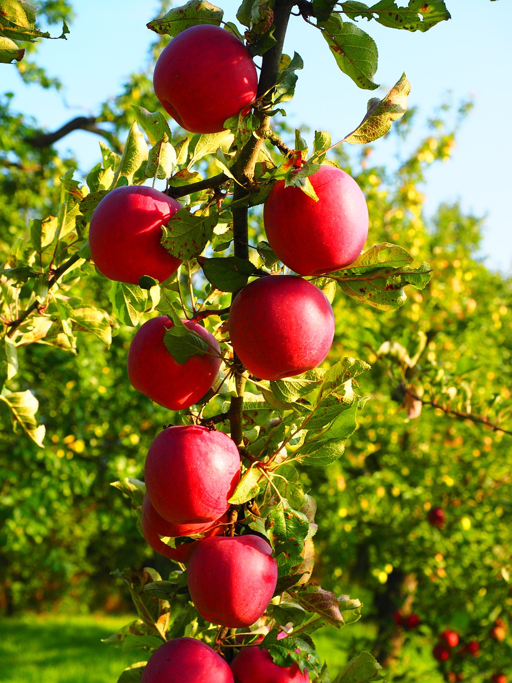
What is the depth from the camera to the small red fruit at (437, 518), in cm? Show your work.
Edge pixels: (438, 507), (438, 529)
Physical size parallel to the image plane ≈ 12.9 cm
Size in the image = 529 - 507 = 22 px
Focal length ≈ 570 px
Distance = focal length × physical size / size in the image = 570 × 12.9 / 22 = 334.2 cm
